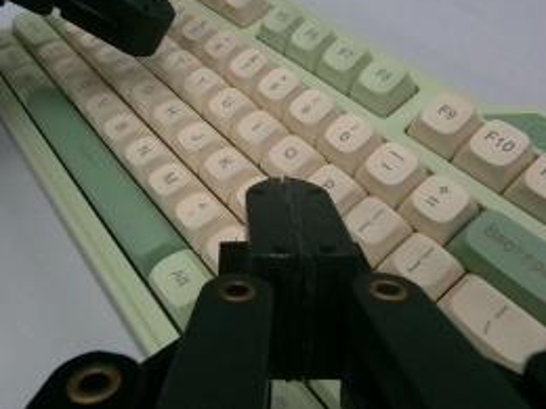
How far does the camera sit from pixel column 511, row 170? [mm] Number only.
143

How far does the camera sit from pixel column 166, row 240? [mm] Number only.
151

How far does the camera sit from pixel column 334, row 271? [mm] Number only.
78

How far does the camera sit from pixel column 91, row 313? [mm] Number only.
168

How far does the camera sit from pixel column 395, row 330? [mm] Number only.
63

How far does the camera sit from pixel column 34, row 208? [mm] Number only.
199

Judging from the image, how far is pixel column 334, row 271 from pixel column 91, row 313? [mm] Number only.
123

